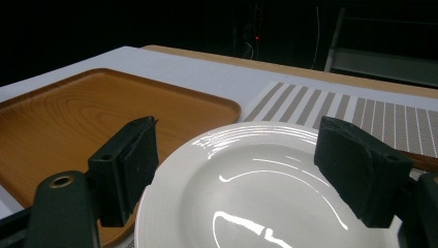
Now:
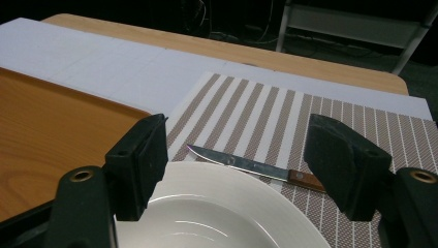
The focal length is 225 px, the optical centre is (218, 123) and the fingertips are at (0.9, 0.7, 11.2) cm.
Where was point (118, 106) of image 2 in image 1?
[211, 97]
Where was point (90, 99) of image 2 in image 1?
[190, 93]
